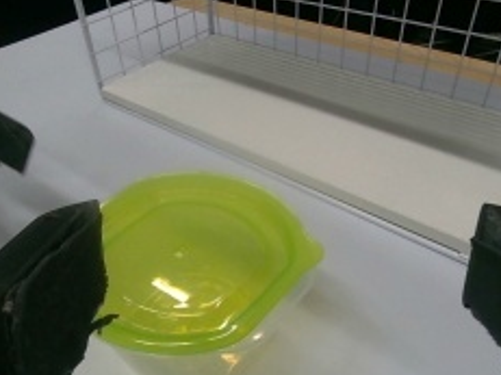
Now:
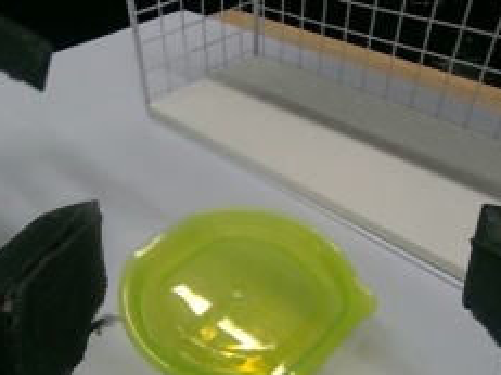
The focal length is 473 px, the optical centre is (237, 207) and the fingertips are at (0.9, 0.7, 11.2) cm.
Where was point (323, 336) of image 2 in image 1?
[267, 288]
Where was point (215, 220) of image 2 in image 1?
[159, 185]
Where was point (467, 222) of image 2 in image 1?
[422, 179]
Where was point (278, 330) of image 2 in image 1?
[223, 287]
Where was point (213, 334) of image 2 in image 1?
[155, 296]
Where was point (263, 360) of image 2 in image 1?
[206, 317]
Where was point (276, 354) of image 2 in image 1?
[219, 310]
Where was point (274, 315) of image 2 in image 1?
[218, 273]
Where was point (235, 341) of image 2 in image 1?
[177, 301]
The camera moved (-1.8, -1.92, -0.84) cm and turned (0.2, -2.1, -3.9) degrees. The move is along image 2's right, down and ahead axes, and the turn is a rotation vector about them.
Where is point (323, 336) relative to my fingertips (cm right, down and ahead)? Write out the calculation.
Same point in image 1: (267, 288)
Lens distortion: small
Without the rotation = (267, 288) rotated by (-0.2, 2.1, 3.9) degrees = (279, 292)
Parallax in x = 279 − 323 = -44 px
Pixels from centre = 279 − 237 = 42 px
Depth = (focal length × move right − pixels from centre × move ahead) ÷ parallax = (473 × (-1.8) − 42 × (-0.84)) ÷ (-44) = (-851.4 − (-35.28)) ÷ (-44) = -816.12 ÷ (-44) = 18.5 cm
Right of the camera = (x − centre x) × depth ÷ focal length = (323 − 237) × 18.5 ÷ 473 = 3.4 cm
Down from the camera = (y − centre y) × depth ÷ focal length = (336 − 207) × 18.5 ÷ 473 = 5.0 cm
From the fingertips = (right, down, depth) − fingertips = (3.4, 5.0, 18.5) − (0.9, 0.7, 11.2) = (2.5, 4.3, 7.3) cm
Between the fingers? no
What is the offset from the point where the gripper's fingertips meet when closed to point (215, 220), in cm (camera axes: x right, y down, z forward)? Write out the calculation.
Same point in image 1: (159, 185)
Lens distortion: small
Without the rotation = (159, 185) rotated by (-0.2, 2.1, 3.9) degrees = (178, 182)
Parallax in y = 182 − 220 = -38 px
Pixels from centre = 182 − 207 = -25 px
Depth = (focal length × move down − pixels from centre × move ahead) ÷ parallax = (473 × (-1.92) − (-25) × (-0.84)) ÷ (-38) = (-908.16 − 21) ÷ (-38) = -929.16 ÷ (-38) = 24.5 cm
Right of the camera = (x − centre x) × depth ÷ focal length = (215 − 237) × 24.5 ÷ 473 = -1.1 cm
Down from the camera = (y − centre y) × depth ÷ focal length = (220 − 207) × 24.5 ÷ 473 = 0.7 cm
From the fingertips = (right, down, depth) − fingertips = (-1.1, 0.7, 24.5) − (0.9, 0.7, 11.2) = (-2.0, 0.0, 13.3) cm
Between the fingers? no
